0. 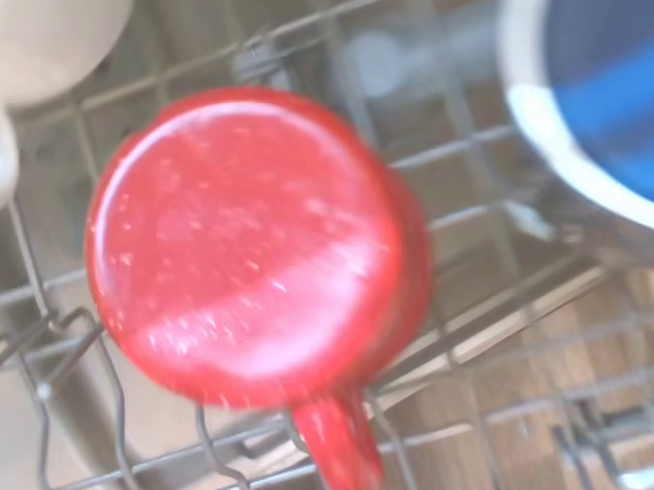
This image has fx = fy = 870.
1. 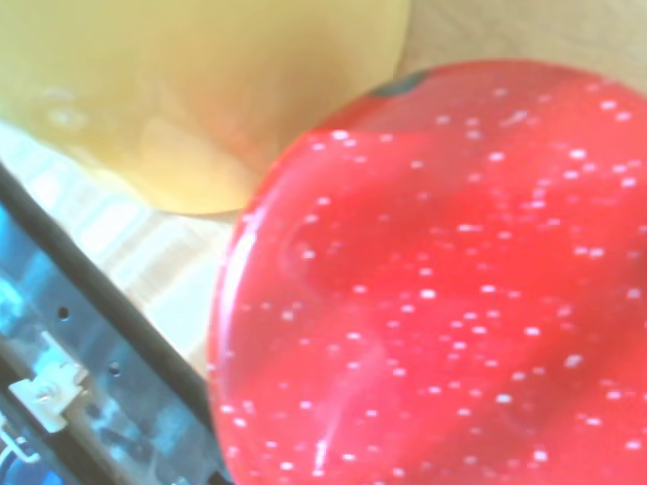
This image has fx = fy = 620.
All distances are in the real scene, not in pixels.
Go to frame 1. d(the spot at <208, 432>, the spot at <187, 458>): 16mm
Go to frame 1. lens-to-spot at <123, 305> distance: 252mm
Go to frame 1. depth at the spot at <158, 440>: 251mm
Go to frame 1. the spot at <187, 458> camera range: 249mm
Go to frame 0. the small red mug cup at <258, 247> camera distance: 215mm
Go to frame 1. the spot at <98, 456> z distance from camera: 262mm
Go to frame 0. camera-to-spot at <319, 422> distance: 218mm
